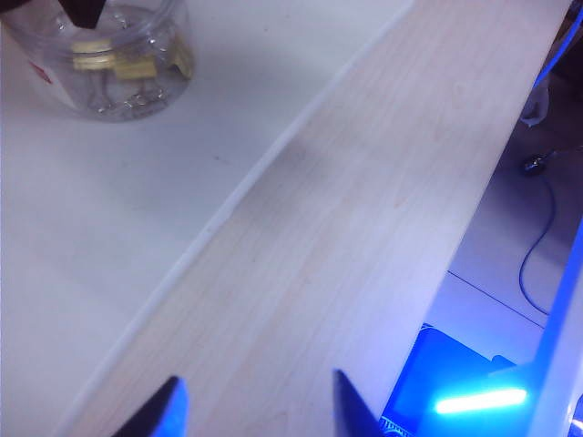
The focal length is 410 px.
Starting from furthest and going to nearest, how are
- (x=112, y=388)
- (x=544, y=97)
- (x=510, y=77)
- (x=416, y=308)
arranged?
(x=544, y=97), (x=510, y=77), (x=416, y=308), (x=112, y=388)

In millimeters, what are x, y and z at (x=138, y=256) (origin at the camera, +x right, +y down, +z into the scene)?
(-92, 21, 237)

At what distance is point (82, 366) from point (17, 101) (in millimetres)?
170

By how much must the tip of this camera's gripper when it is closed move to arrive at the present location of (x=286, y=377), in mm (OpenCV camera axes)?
(1, 69, 185)

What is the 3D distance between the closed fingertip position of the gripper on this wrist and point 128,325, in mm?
155

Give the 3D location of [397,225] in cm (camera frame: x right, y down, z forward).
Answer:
(7.8, 0.5, 32.9)

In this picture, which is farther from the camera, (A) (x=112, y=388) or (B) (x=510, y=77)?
(B) (x=510, y=77)

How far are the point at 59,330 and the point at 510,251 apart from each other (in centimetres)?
124.0

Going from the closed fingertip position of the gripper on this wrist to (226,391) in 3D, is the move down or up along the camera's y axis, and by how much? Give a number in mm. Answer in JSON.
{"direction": "down", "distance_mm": 75}

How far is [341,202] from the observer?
33.0cm

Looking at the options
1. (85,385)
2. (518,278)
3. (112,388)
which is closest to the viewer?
(85,385)

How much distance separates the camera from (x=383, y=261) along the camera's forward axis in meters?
0.317

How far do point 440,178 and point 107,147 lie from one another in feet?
0.836

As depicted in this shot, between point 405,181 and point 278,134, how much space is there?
0.126 m

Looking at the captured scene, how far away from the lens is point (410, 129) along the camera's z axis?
1.189 ft

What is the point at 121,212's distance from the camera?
0.804 feet

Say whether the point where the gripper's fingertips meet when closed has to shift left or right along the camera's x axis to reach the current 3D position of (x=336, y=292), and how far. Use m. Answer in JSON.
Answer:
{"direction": "right", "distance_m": 0.037}

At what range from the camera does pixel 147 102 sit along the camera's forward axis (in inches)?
10.49

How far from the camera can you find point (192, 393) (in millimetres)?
270

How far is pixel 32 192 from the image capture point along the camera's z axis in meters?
0.243

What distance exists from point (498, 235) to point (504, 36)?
36.57 inches

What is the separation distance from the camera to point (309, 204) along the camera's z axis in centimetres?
32.6

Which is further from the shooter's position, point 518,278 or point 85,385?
point 518,278

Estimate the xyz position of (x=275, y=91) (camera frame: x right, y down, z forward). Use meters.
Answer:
(-0.016, -0.089, 0.287)

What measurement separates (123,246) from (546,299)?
1.241 meters

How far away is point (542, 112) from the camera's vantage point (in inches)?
50.28

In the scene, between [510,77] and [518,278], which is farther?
[518,278]
